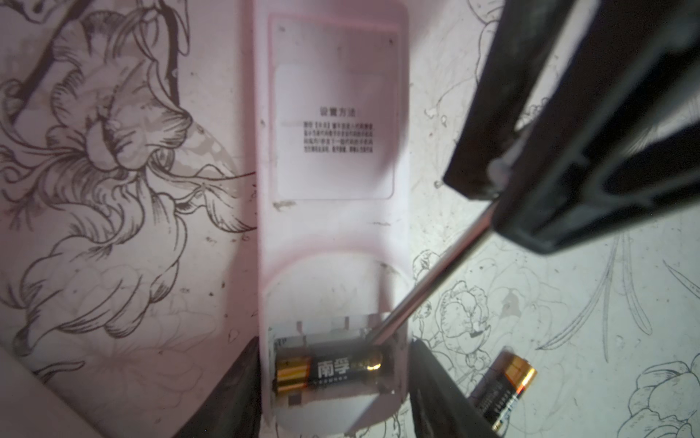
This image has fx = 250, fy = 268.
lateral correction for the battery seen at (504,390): Right
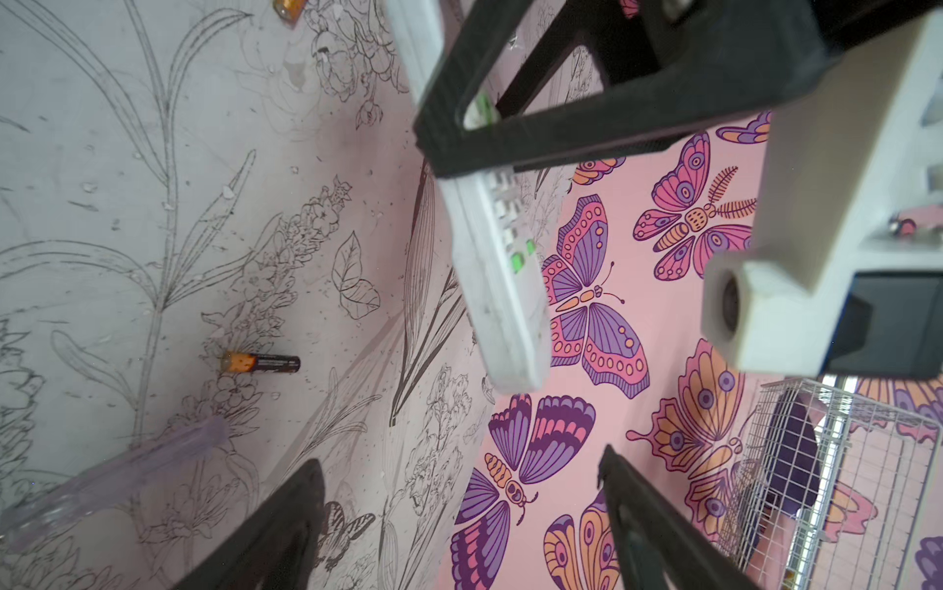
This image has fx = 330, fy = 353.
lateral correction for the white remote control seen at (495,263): Right
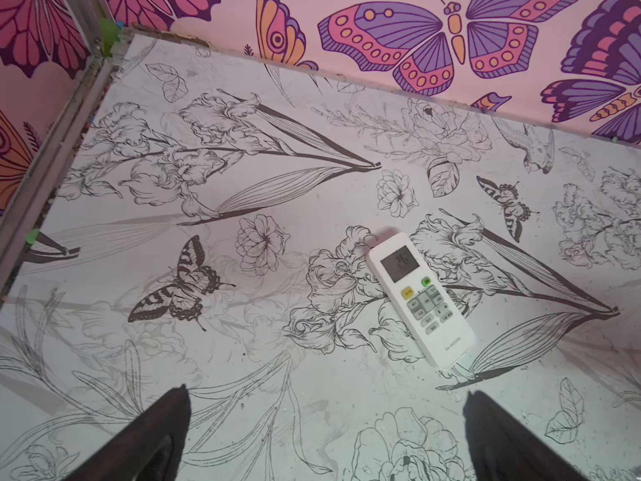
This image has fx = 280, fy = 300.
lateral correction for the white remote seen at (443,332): Right
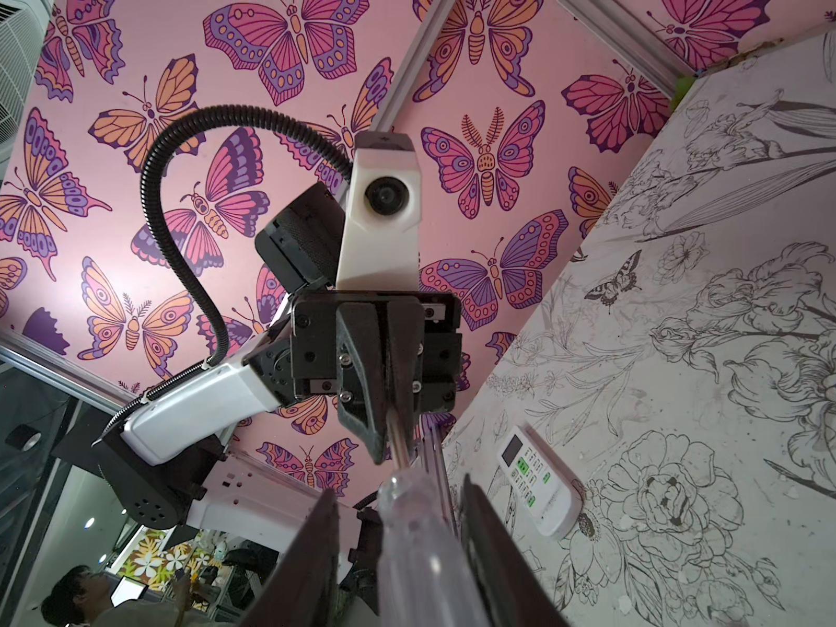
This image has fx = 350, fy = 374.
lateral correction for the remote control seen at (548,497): Right
